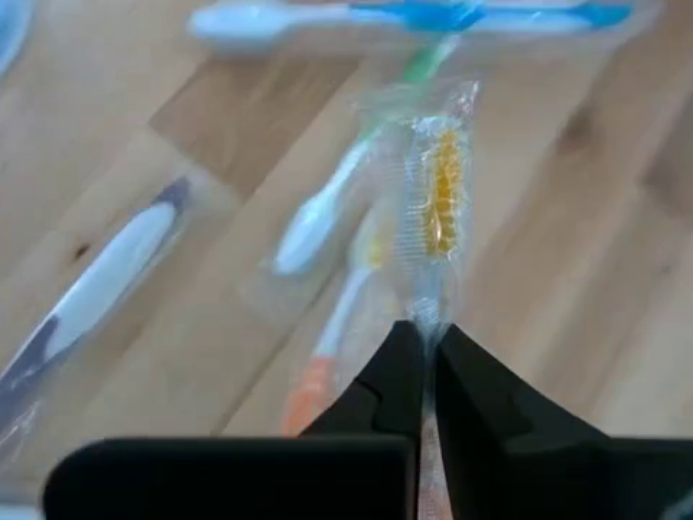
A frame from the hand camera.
how much further is the spot at pixel (586,100) than the spot at pixel (282,392) from the cam
Measure in meters. No need to be exact. 0.04 metres
Measured from the camera, is the spot at pixel (534,213) farther than the spot at pixel (484,393)? Yes
Depth to the spot at pixel (87,369), please. Measure in meters. No need to be exact. 0.16 metres
How far is the spot at pixel (371,299) from where the picture was taken? Measure in meters. No need to be exact. 0.18 metres
How much distance lies between the spot at pixel (686,231) and the spot at pixel (282,392), point to point? Measure in meters. No need to be exact. 0.20 metres
For this image, determine the depth of the spot at pixel (686,231). Measure in meters. No need to be exact. 0.21 metres
What's the distance between the spot at pixel (371,299) and the spot at pixel (87,369)? Measure in meters. No need to be exact. 0.10 metres
